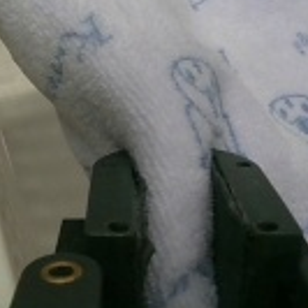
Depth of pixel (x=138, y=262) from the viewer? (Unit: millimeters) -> Roughly 78mm from the viewpoint.
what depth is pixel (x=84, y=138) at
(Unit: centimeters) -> The camera is 10.7cm from pixel (x=84, y=138).
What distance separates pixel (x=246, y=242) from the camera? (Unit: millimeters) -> It's 77mm away.
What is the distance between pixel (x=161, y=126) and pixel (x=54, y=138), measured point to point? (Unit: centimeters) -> Close to 15.2cm.
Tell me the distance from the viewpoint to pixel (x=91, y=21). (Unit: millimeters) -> It's 99mm away.
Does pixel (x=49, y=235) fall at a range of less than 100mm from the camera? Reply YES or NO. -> NO
